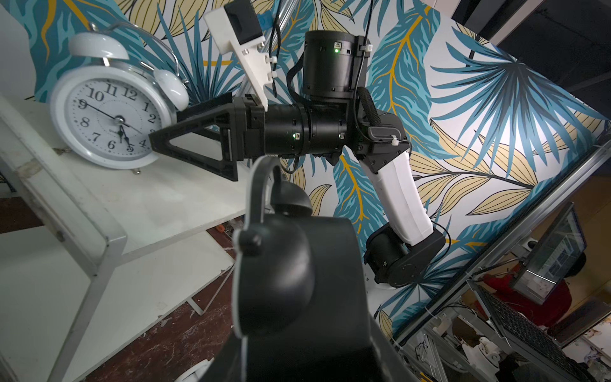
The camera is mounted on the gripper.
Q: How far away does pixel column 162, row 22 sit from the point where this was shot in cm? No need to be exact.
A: It's about 52cm away.
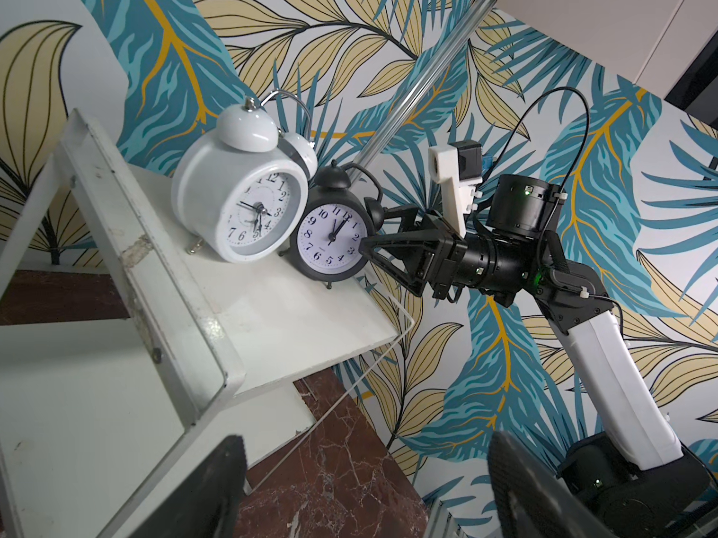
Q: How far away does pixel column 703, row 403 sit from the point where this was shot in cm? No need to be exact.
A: It's about 58cm away.
